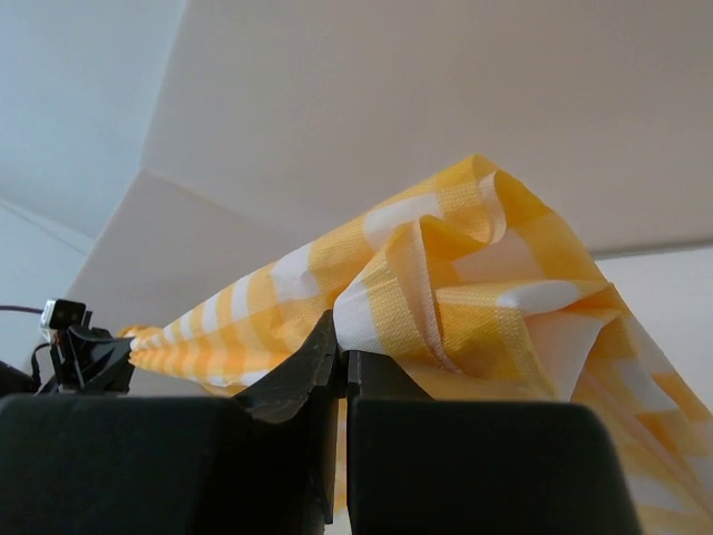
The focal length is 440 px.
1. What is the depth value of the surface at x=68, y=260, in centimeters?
114.2 cm
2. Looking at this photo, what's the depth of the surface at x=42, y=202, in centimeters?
112.1 cm
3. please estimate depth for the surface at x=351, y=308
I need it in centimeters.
11.3 cm
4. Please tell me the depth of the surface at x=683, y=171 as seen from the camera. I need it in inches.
15.2 in
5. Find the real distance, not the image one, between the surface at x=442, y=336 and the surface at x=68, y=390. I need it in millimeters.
554 mm
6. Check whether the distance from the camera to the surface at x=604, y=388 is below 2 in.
no
